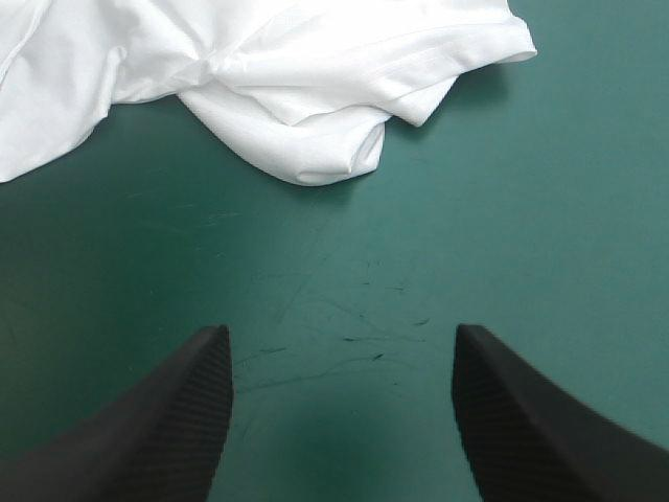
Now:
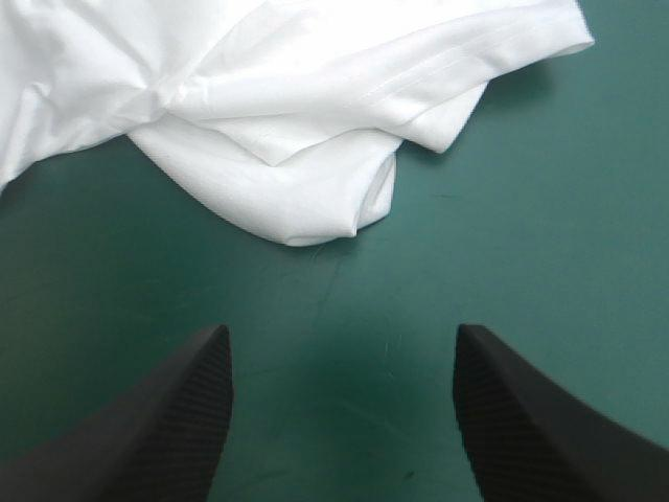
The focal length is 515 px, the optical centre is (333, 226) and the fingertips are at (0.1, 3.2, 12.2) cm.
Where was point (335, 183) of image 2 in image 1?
[336, 137]
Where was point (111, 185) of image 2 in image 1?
[162, 131]
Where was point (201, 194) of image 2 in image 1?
[231, 141]
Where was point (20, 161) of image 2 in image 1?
[108, 104]
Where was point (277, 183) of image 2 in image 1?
[292, 135]
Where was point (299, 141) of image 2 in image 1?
[312, 108]
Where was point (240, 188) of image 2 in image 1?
[264, 138]
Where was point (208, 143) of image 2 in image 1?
[242, 106]
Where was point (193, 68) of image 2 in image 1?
[237, 46]
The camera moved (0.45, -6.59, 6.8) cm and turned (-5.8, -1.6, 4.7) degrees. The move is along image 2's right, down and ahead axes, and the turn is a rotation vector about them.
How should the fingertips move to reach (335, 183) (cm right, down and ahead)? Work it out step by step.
Same point in image 1: (336, 137)
Lens distortion: small
Corrected for the turn = (336, 137) rotated by (5.8, 1.6, -4.7) degrees = (341, 82)
Disparity in y = 82 − 183 = -101 px
Pixels from centre = 82 − 226 = -144 px
Depth = (focal length × move down − pixels from centre × move ahead) / disparity = (515 × (-6.59) − (-144) × 6.8) / (-101) = (-3393.85 − (-979.2)) / (-101) = -2414.65 / (-101) = 23.9 cm
Right of the camera = (x − centre x) × depth / focal length = (335 − 333) × 23.9 / 515 = 0.1 cm
Down from the camera = (y − centre y) × depth / focal length = (183 − 226) × 23.9 / 515 = -2.0 cm
Offset = (right, down, depth) − fingertips = (0.1, -2.0, 23.9) − (0.1, 3.2, 12.2) = (0.0, -5.2, 11.7) cm
Would closing now pinch that exact spot? no
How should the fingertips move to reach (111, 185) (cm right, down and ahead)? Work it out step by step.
Same point in image 1: (162, 131)
Lens distortion: small
Corrected for the turn = (162, 131) rotated by (5.8, 1.6, -4.7) degrees = (165, 91)
Disparity in y = 91 − 185 = -94 px
Pixels from centre = 91 − 226 = -135 px
Depth = (focal length × move down − pixels from centre × move ahead) / disparity = (515 × (-6.59) − (-135) × 6.8) / (-94) = (-3393.85 − (-918)) / (-94) = -2475.85 / (-94) = 26.3 cm
Right of the camera = (x − centre x) × depth / focal length = (111 − 333) × 26.3 / 515 = -11.3 cm
Down from the camera = (y − centre y) × depth / focal length = (185 − 226) × 26.3 / 515 = -2.1 cm
Offset = (right, down, depth) − fingertips = (-11.3, -2.1, 26.3) − (0.1, 3.2, 12.2) = (-11.4, -5.3, 14.1) cm
Would closing now pinch that exact spot? no
